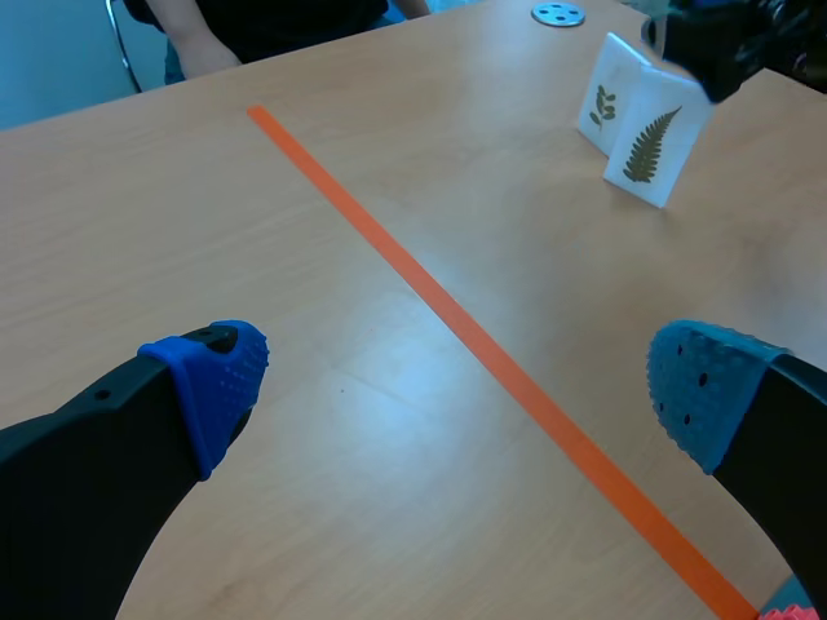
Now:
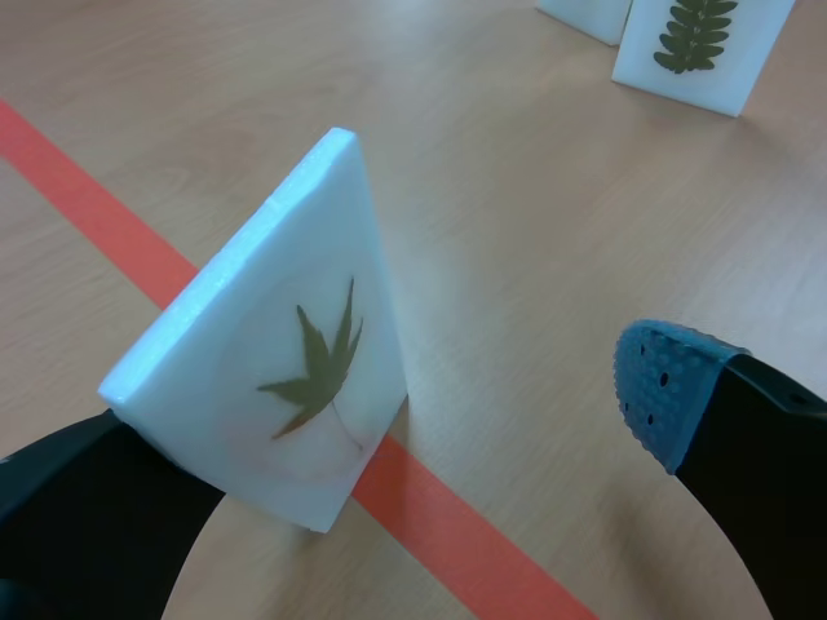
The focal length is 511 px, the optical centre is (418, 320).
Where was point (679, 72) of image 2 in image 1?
[634, 181]
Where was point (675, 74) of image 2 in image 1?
[632, 181]
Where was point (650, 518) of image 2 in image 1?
[553, 350]
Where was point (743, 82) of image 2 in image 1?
[664, 191]
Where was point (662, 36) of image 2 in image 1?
[627, 162]
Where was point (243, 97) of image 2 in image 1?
[410, 154]
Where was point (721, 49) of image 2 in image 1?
[654, 174]
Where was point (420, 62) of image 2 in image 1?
[503, 150]
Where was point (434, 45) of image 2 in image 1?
[513, 142]
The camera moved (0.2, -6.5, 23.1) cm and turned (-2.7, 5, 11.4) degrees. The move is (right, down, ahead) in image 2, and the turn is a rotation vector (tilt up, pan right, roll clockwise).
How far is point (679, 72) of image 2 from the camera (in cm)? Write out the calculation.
Same point in image 1: (634, 181)
Lens distortion: small
Corrected for the turn = (634, 181) rotated by (2.7, -5, -11.4) degrees = (553, 124)
Shift in x = 553 − 679 = -126 px
Pixels from centre = 553 − 418 = 135 px
Depth = (focal length × move right − pixels from centre × move ahead) ÷ shift = (511 × 0.2 − 135 × 23.1) ÷ (-126) = (102.2 − 3118.5) ÷ (-126) = -3016.3 ÷ (-126) = 23.9 cm
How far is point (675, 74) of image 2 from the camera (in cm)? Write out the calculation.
Same point in image 1: (632, 181)
Lens distortion: small
Corrected for the turn = (632, 181) rotated by (2.7, -5, -11.4) degrees = (551, 125)
Shift in x = 551 − 675 = -124 px
Pixels from centre = 551 − 418 = 133 px
Depth = (focal length × move right − pixels from centre × move ahead) ÷ shift = (511 × 0.2 − 133 × 23.1) ÷ (-124) = (102.2 − 3072.3) ÷ (-124) = -2970.1 ÷ (-124) = 24.0 cm
